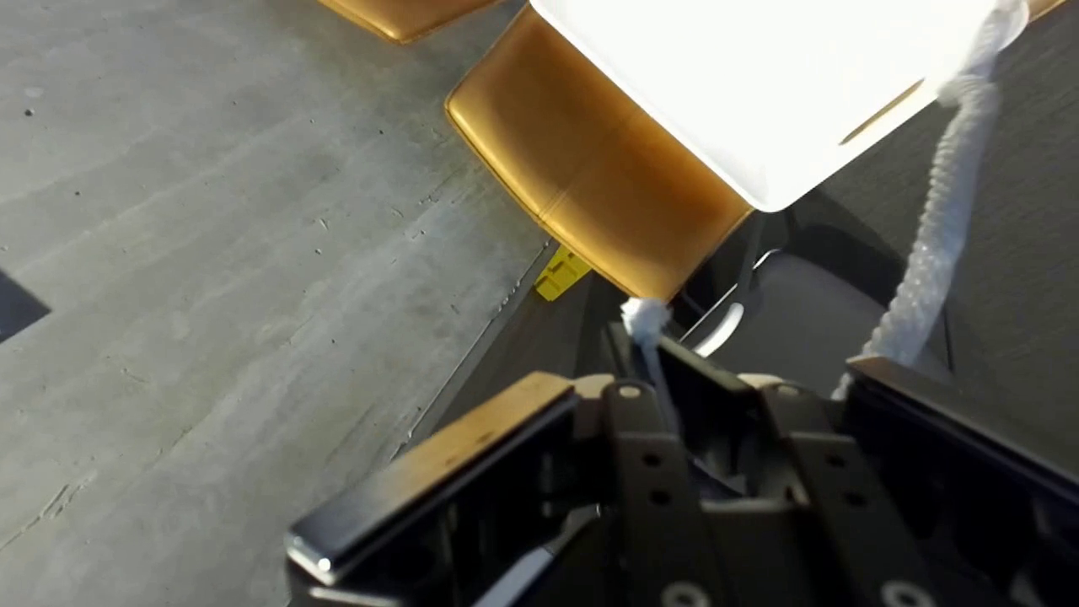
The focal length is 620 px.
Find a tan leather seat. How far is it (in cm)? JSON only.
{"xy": [601, 175], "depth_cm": 78.1}
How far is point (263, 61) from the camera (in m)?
0.741
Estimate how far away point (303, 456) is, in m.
0.533
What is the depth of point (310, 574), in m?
0.081
